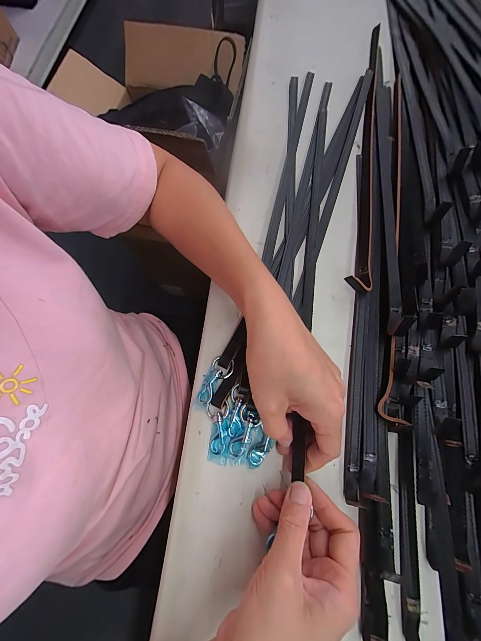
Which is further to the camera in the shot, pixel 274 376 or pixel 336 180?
pixel 336 180

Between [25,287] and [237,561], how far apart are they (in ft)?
0.891

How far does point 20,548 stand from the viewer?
17.2 cm

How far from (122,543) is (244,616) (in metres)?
0.232

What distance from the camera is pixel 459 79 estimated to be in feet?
1.194

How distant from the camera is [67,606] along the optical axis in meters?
0.315

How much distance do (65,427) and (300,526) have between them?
19.5 cm

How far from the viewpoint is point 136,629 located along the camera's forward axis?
31.4 cm

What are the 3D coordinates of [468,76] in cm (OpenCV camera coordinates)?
(31.2, -33.4, 36.1)

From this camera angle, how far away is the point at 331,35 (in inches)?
19.14

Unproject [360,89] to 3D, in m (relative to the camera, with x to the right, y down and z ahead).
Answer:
(0.175, -0.336, 0.384)

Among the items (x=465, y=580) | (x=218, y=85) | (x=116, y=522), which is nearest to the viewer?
(x=465, y=580)

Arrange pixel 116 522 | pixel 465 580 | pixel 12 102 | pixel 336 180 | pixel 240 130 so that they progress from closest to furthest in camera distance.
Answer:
pixel 12 102 → pixel 465 580 → pixel 116 522 → pixel 336 180 → pixel 240 130

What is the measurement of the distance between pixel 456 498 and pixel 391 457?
0.194 ft

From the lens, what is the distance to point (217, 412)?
0.820 feet

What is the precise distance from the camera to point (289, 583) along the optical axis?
16.2cm

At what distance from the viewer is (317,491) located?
21.6 cm

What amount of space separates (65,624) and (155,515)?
131 millimetres

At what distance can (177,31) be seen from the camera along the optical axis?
53.0cm

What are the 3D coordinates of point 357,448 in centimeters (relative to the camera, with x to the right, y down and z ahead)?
(10.7, 11.8, 24.3)

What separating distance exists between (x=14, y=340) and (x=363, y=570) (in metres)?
0.323

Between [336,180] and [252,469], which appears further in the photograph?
[336,180]

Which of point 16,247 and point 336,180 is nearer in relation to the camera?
point 16,247
